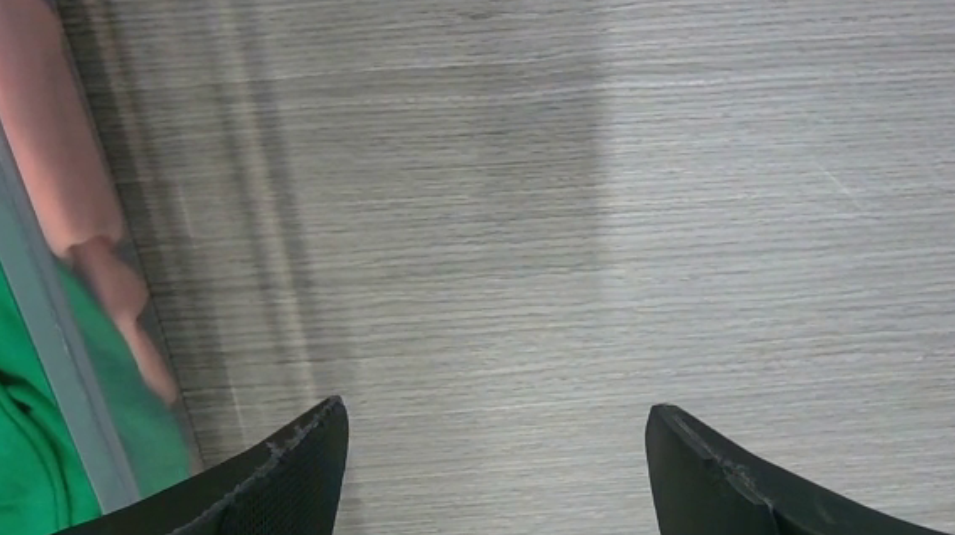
lateral offset of the cloth at 34,492 from the gripper fingers?
a: left by 16.0 centimeters
b: right by 16.0 centimeters
a
How far ahead of your fingertips is the cloth at 34,492, counting only the way the gripper faces?
2.0 centimeters.
